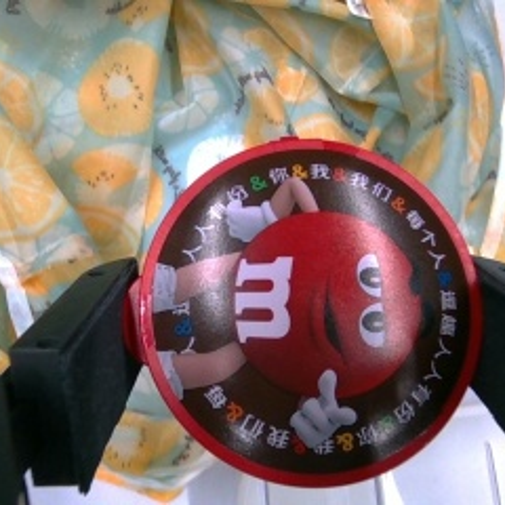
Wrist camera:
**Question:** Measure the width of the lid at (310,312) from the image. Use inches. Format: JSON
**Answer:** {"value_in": 2.5}

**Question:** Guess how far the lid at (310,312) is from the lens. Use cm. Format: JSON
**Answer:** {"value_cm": 8.4}

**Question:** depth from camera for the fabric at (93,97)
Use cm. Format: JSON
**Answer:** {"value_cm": 21.8}

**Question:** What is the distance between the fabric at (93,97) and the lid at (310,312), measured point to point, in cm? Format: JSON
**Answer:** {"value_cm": 18.1}

